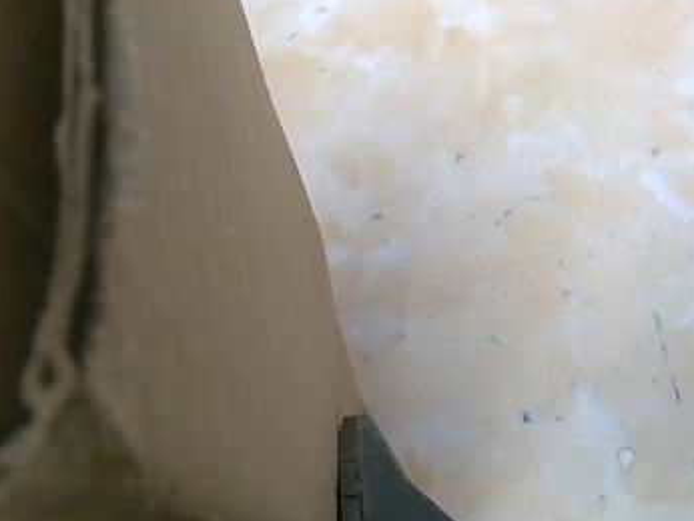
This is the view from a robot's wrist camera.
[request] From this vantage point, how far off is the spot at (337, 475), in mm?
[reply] around 109 millimeters
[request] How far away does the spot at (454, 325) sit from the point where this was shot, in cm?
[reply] around 20.9 centimeters
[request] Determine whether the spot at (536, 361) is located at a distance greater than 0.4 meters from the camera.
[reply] nope
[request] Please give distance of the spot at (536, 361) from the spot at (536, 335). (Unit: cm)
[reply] around 0.7 centimeters
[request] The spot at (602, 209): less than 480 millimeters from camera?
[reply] yep
